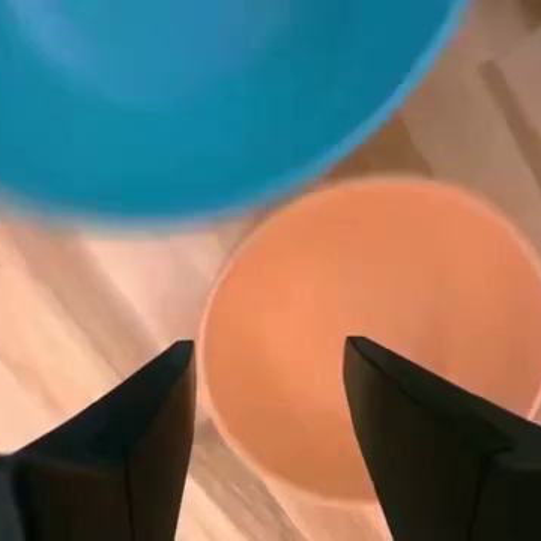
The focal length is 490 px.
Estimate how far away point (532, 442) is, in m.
0.06
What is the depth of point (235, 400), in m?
0.22
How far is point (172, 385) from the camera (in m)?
0.08
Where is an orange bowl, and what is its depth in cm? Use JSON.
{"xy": [389, 262], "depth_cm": 25.7}
